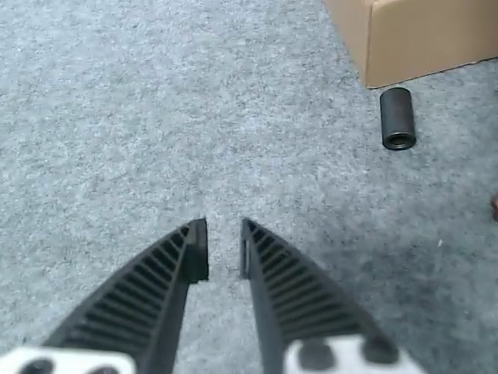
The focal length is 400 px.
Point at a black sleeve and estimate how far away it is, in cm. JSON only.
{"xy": [397, 118], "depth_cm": 22.9}
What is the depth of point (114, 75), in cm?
33.7
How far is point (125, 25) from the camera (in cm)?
37.4
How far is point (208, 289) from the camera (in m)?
0.217
